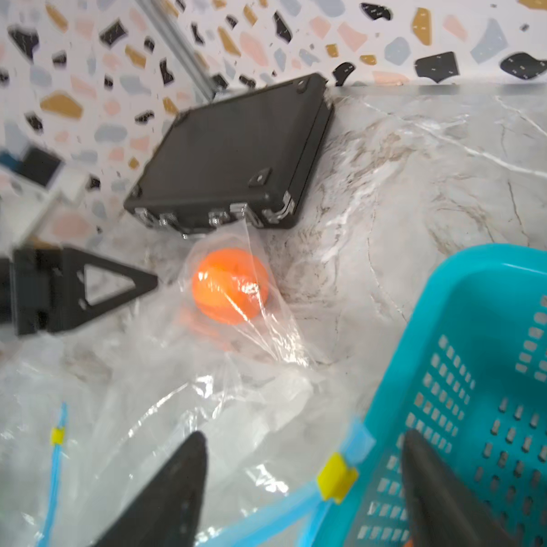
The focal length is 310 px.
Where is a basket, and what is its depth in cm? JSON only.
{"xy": [543, 338], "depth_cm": 17.4}
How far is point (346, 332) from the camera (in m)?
0.290
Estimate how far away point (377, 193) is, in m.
0.351
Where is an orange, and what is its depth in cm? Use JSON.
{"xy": [230, 280], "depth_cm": 30.8}
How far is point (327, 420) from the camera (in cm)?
26.0
